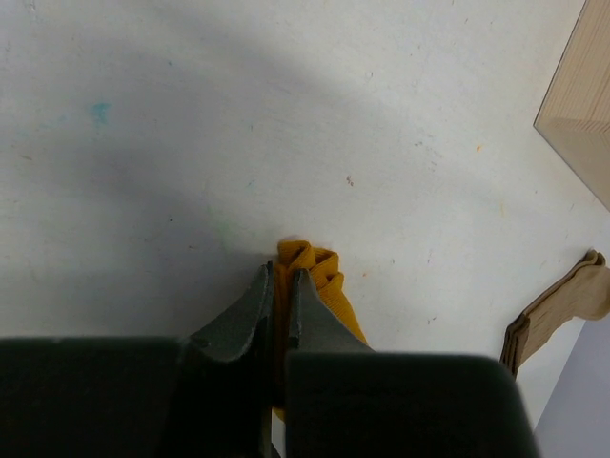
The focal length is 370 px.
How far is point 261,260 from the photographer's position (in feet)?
0.51

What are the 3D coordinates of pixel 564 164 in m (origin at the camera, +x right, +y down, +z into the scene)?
(0.226, -0.058, 0.320)

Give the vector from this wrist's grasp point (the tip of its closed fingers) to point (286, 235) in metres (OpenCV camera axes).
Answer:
(-0.001, -0.016, 0.010)

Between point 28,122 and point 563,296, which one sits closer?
point 28,122

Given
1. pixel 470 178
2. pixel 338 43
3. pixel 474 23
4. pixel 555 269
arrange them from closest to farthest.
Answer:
1. pixel 338 43
2. pixel 474 23
3. pixel 470 178
4. pixel 555 269

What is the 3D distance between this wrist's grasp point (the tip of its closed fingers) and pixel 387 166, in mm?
76

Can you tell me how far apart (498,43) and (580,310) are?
0.44 metres

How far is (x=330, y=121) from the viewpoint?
15.3 centimetres

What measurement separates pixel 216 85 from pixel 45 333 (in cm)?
9.4

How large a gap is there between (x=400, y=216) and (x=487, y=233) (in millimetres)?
109

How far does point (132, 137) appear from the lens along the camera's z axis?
11.1cm

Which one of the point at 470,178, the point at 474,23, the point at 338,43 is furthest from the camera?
the point at 470,178

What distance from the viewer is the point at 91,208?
0.11 meters

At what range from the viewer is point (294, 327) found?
8.7 centimetres

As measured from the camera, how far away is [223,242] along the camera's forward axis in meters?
0.14

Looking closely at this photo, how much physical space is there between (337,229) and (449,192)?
0.09 meters

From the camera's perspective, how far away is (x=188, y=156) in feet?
0.40

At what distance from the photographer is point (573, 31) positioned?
0.823ft

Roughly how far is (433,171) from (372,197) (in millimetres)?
48

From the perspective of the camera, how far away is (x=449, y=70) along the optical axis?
18.8 cm

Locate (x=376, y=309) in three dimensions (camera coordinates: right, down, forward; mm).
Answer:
(43, 46, 218)

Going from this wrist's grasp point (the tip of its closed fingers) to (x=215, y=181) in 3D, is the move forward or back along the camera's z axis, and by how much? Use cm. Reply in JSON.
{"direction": "back", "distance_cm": 1.8}

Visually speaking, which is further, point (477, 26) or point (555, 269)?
point (555, 269)

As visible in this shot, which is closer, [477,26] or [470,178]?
[477,26]

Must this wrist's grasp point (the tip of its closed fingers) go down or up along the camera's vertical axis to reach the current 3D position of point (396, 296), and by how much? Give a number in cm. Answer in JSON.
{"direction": "down", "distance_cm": 2.2}

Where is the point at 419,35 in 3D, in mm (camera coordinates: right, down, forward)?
(53, -89, 168)

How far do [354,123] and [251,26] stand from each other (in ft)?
0.20
